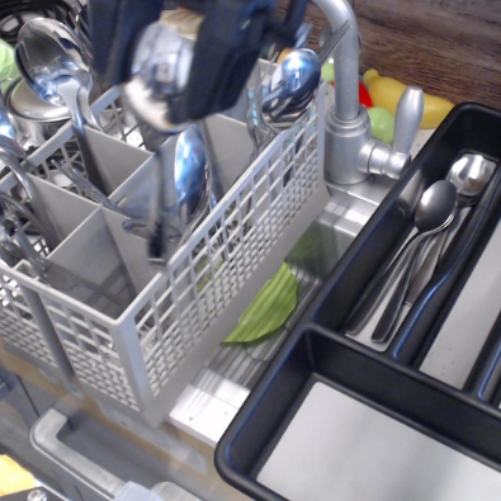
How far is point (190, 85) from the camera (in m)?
0.283
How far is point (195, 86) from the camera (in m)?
0.282
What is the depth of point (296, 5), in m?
0.271
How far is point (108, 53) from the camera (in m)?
0.293
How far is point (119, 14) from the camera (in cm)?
28.9
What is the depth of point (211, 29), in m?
0.272
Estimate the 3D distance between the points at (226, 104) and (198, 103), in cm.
2.2
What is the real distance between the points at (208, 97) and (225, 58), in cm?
1.7
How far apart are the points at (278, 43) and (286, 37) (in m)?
0.004
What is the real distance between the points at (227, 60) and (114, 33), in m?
0.050
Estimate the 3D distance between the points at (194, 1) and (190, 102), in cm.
3.6
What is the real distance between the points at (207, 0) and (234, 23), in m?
0.013
